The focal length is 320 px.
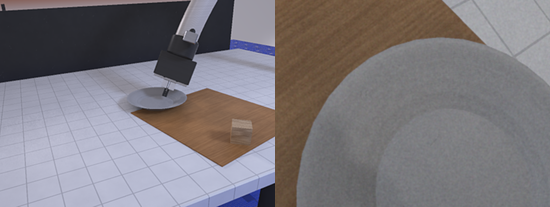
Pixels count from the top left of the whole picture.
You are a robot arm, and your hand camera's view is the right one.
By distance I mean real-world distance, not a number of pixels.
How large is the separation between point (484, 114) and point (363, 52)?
2.89 inches

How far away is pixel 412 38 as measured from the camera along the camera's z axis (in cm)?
18.4

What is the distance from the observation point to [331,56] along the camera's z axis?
16.5 cm

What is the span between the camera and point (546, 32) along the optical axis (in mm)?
224

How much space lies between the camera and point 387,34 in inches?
7.07

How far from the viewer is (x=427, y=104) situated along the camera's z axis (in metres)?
0.17

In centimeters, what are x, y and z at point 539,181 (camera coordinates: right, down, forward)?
(6.9, 4.2, 17.2)

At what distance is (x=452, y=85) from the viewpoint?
0.17 meters

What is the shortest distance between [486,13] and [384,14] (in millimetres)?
70

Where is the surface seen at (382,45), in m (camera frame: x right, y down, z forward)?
(-0.016, -0.031, 0.176)

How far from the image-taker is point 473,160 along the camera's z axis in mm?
166

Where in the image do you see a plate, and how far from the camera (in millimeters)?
[448,148], 164 millimeters

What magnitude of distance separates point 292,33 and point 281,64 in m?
0.02

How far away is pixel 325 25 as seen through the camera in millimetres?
169
